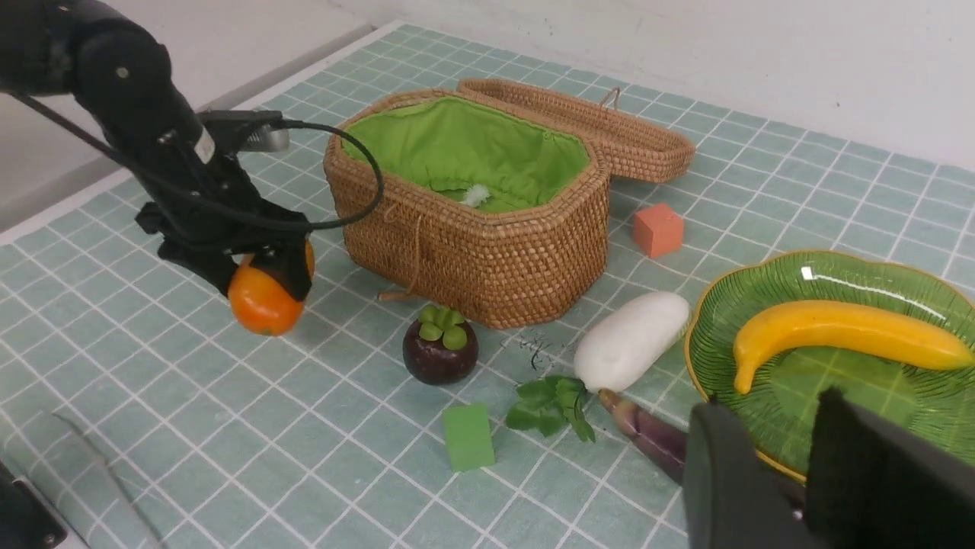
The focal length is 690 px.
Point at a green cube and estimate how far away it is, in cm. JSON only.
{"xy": [465, 418], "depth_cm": 53.0}
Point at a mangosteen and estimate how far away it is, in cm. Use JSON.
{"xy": [438, 340], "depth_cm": 56.8}
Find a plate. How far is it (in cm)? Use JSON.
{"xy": [919, 397], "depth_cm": 55.0}
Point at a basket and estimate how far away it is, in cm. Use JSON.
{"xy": [648, 151], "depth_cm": 69.4}
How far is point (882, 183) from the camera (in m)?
0.758
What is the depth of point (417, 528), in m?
0.504
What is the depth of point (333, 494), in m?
0.530
